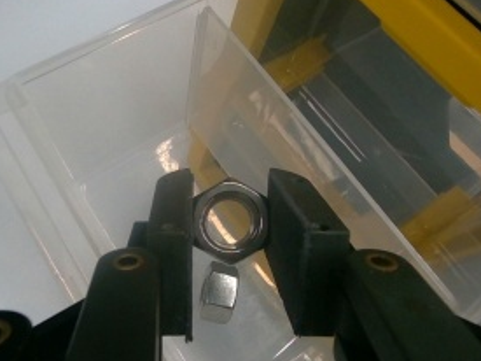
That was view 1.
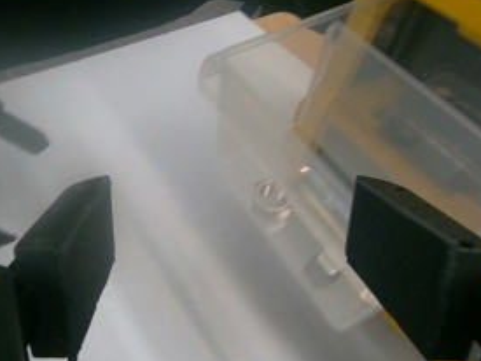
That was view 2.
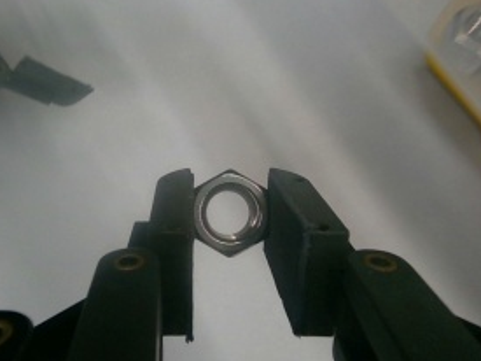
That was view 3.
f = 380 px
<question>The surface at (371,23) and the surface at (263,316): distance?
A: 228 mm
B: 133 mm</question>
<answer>A</answer>
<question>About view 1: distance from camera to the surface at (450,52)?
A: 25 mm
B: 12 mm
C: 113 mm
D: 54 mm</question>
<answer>C</answer>
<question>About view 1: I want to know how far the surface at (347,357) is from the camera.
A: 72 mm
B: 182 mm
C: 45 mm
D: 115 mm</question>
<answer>A</answer>
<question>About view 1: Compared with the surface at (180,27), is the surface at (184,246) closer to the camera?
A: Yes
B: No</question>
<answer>A</answer>
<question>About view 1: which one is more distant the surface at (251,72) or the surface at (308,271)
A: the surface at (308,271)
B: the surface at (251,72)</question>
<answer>B</answer>
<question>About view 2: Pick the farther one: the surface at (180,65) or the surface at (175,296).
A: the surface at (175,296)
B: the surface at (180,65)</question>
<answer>B</answer>
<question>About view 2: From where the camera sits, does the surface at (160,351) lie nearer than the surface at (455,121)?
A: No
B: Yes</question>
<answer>A</answer>
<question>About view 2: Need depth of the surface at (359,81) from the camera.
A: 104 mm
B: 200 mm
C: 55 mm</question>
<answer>B</answer>
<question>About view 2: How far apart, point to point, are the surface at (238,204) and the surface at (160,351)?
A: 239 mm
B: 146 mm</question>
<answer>B</answer>
